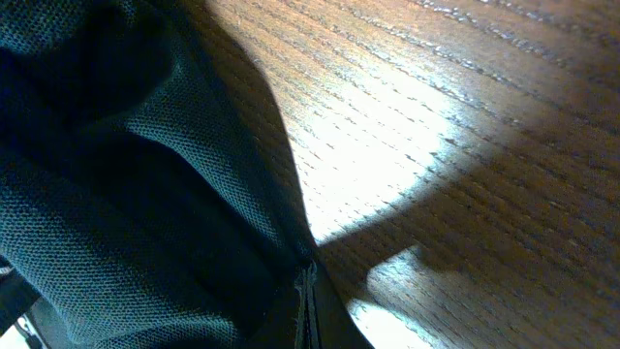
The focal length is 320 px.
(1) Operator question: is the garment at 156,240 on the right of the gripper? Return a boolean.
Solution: False
